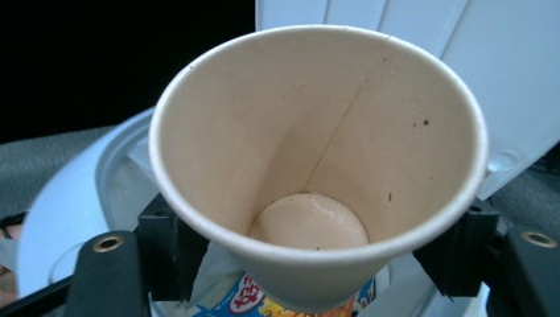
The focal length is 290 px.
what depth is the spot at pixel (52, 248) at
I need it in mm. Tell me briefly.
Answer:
Approximately 115 millimeters.
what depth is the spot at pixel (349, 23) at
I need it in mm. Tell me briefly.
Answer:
Approximately 147 millimeters.
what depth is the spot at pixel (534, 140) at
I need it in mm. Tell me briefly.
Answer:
Approximately 106 millimeters.
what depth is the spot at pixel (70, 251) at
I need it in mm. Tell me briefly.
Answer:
Approximately 114 millimeters.
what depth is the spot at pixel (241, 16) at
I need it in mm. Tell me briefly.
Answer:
Approximately 1231 millimeters.
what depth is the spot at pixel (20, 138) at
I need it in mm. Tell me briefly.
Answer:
Approximately 1263 millimeters.
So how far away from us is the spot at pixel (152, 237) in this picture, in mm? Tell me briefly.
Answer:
Close to 68 millimeters.
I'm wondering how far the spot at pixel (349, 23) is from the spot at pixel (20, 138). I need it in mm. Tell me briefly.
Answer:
That's roughly 1626 millimeters.
